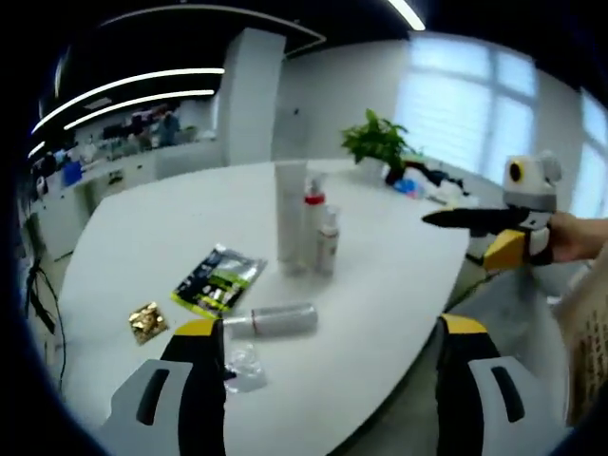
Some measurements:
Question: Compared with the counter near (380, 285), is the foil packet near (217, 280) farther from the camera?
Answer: No

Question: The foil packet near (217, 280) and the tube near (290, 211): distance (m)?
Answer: It's about 0.169 metres.

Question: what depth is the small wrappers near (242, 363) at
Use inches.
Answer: 7.5 inches or so.

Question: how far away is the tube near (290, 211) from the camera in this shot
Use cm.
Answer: It's roughly 28.8 centimetres from the lens.

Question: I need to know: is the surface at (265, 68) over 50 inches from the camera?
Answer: Yes

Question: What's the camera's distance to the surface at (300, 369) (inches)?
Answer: Approximately 7.8 inches.

